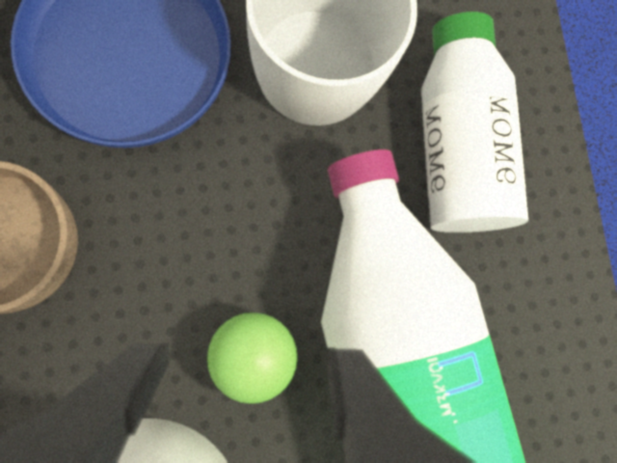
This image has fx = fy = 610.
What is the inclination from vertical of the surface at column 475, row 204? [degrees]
67
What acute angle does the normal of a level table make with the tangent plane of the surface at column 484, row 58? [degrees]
64
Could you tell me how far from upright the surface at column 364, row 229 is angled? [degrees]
51
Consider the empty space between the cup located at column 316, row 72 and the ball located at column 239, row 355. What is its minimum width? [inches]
3.8
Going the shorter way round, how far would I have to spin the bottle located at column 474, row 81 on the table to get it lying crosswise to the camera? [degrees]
88
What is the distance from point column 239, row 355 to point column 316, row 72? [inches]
5.9
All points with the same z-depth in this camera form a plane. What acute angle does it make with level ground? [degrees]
11
